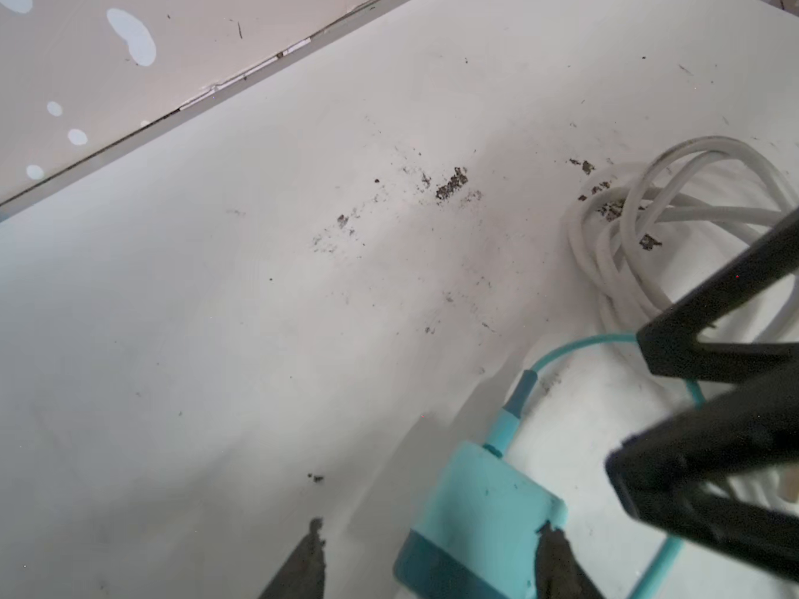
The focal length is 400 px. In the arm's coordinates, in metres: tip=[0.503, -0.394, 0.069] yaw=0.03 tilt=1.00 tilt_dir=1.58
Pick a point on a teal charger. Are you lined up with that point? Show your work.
Teal charger: at (466, 559)
Where the gripper would land, going straight down: (420, 556)
Gap right in the picture ≈ 0.014 m
Gap up in the picture ≈ 0.000 m
Picture right, in the arm's axes = (cos(yaw), sin(yaw)) = (cos(0.03), sin(0.03)) = (1.000, 0.030)
Picture up, in the arm's axes = (-sin(yaw), cos(yaw)) = (-0.030, 1.000)
Move = gap right × picture right + gap up × picture up = 0.014 × (1.000, 0.030) + 0.000 × (-0.030, 1.000) = (0.014, 0.000) m
Target = tip + move = (0.503, -0.394) + (0.014, 0.000) = (0.517, -0.394) m
Length of the move = √(0.014² + 0.000²) = 0.014 m
Lined up (within 0.02 m)? 0.014 < 0.02, so yes
